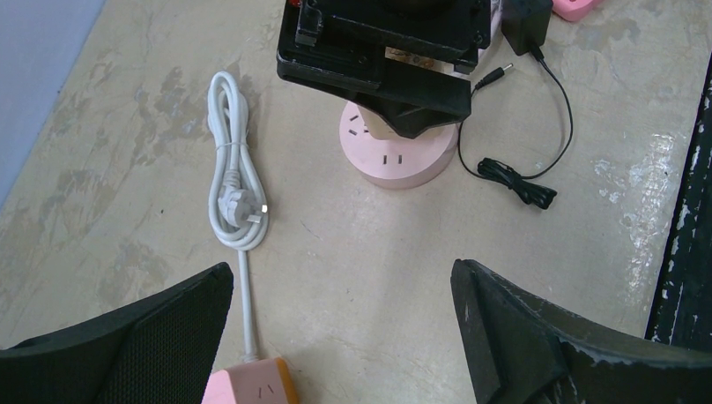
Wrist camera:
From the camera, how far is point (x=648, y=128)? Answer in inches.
11.2 inches

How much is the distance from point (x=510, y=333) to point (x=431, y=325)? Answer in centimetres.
21.7 centimetres

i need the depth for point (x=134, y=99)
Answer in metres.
0.475 metres

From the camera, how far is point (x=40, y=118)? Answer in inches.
20.7 inches

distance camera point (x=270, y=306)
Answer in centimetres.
34.7 centimetres

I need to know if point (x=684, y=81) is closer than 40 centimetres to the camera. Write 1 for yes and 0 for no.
1

